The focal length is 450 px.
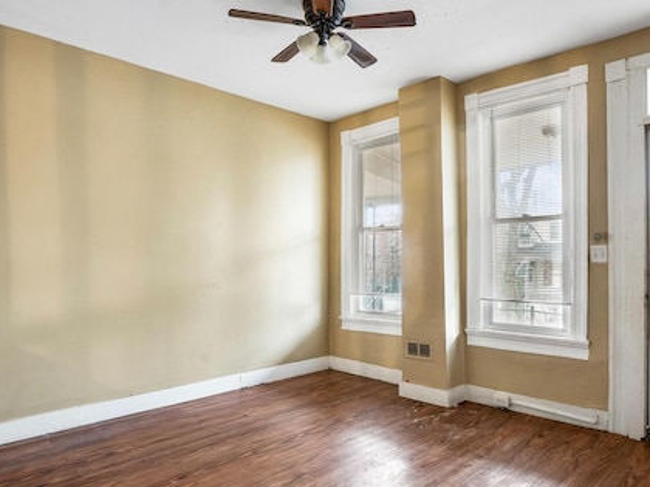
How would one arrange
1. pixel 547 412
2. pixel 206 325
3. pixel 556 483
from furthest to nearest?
pixel 206 325 → pixel 547 412 → pixel 556 483

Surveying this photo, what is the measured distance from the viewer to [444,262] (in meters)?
3.86

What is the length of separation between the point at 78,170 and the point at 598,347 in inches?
162

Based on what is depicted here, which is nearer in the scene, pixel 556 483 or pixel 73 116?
pixel 556 483

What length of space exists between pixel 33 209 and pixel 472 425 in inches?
141

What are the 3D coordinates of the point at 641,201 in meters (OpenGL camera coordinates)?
(2.20, 0.29, -2.97)

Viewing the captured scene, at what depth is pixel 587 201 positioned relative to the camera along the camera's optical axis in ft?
10.6

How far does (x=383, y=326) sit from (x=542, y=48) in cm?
291

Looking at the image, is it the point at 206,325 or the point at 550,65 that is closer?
the point at 550,65

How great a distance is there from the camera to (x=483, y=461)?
269 centimetres

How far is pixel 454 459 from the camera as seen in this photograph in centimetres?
272

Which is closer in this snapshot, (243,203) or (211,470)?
(211,470)

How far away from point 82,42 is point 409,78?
8.51 feet

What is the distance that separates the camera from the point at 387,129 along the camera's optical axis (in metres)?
4.68

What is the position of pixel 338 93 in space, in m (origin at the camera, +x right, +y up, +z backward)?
(0.14, 1.45, -4.38)

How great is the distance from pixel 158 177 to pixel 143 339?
54.4 inches

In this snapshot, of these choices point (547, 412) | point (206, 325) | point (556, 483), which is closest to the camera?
point (556, 483)

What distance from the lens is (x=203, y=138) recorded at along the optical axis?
13.9 feet

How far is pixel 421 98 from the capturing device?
4.05 m

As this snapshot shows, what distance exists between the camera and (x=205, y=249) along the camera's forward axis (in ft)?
13.9

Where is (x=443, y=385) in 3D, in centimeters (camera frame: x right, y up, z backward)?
(103, -123, -375)

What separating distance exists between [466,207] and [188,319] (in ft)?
8.85

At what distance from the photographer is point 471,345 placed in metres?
3.90
